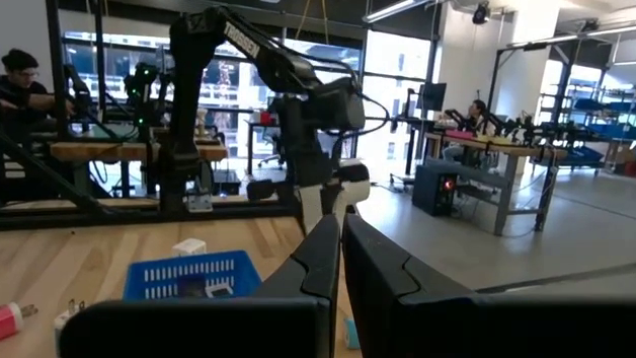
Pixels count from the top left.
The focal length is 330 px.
Estimate the distance between the camera and point x=507, y=39.
14.4 feet.

Compare point x=626, y=81 with point x=81, y=232: which one is closer to the camera?
Point x=81, y=232.

Please compute the straight-line distance between point x=521, y=277 and point x=281, y=109.
7.9 feet.

